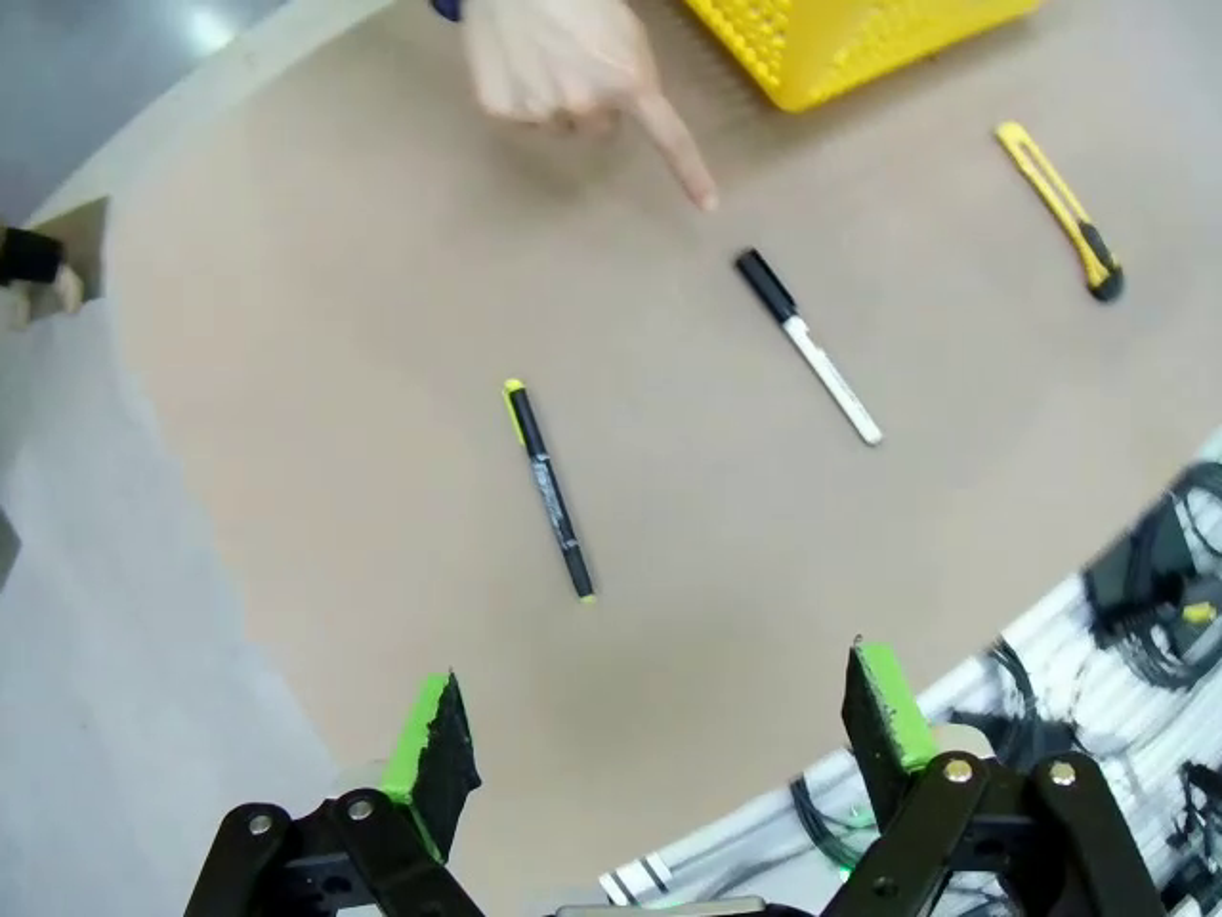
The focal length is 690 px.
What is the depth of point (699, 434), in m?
0.401
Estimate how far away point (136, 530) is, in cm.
131.3
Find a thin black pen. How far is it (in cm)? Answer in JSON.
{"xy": [550, 490], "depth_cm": 39.6}
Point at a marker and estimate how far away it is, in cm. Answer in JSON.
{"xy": [810, 346], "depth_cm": 39.4}
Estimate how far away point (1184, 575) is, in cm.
50.3
